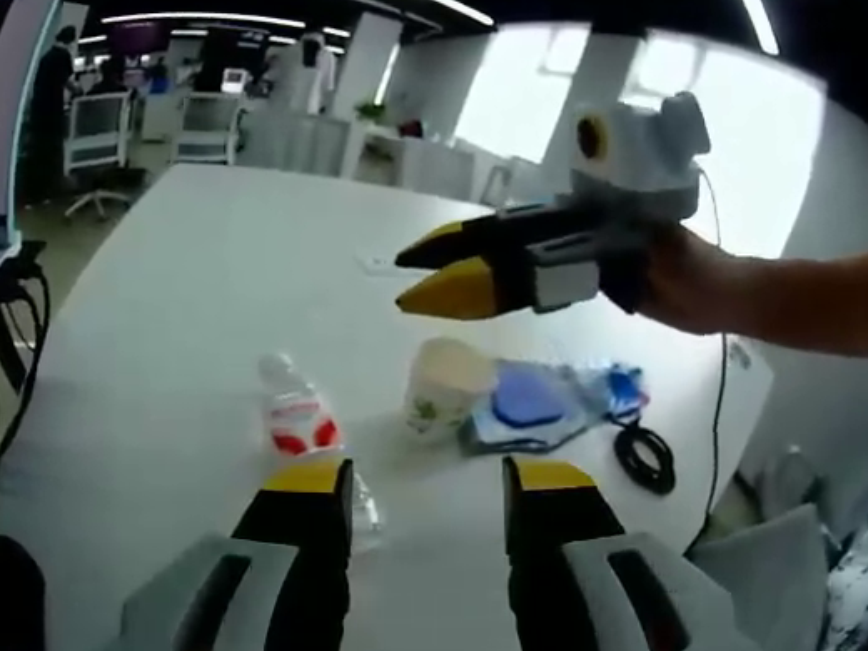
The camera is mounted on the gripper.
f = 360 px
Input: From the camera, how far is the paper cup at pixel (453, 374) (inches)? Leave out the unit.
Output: 11.1
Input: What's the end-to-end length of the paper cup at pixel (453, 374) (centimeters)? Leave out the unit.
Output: 9.2
